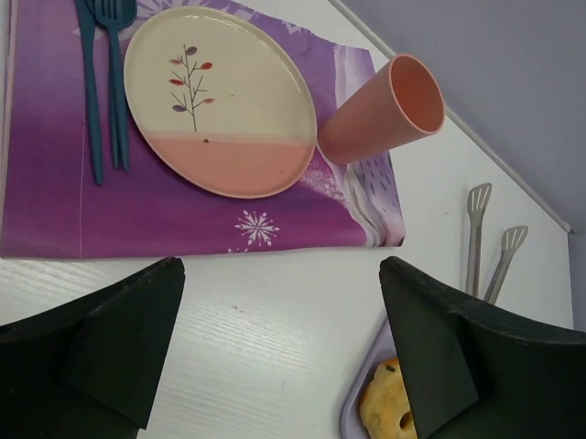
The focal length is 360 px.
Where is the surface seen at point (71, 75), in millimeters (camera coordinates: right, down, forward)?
(-183, -122, 290)

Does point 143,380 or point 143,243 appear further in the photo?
point 143,243

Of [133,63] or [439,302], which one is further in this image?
[133,63]

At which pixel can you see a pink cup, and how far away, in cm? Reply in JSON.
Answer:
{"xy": [380, 114], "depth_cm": 35.0}

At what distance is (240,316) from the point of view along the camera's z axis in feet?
1.10

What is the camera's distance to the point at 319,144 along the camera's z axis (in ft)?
1.43

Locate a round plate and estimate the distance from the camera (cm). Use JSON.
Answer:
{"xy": [219, 101], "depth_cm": 36.1}

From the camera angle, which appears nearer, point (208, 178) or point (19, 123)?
point (19, 123)

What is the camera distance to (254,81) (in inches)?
15.37

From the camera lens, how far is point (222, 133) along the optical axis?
35.5 centimetres

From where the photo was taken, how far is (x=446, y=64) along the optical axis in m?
0.60

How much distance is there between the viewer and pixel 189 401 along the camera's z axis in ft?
0.96

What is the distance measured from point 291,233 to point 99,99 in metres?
0.21

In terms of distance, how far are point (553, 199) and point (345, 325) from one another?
69.5cm

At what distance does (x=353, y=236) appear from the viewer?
412mm

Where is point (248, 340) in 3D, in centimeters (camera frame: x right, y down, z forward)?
(-4.4, 10.8, 33.3)

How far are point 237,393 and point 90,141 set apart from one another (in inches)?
9.75

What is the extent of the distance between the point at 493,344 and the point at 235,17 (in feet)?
1.37

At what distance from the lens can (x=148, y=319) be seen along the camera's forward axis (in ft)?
0.38
